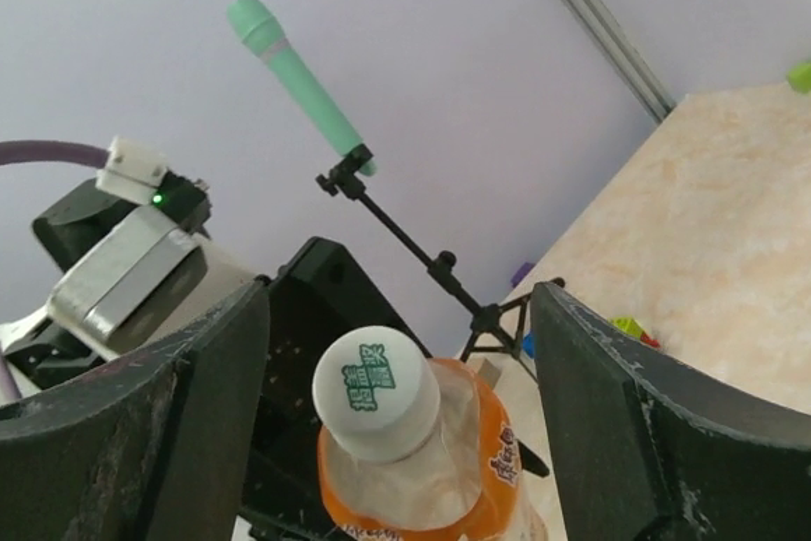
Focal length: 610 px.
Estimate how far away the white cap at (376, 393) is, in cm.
15.2
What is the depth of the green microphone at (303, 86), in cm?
63.6
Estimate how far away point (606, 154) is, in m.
0.947
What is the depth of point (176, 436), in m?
0.087
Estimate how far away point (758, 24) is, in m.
0.720
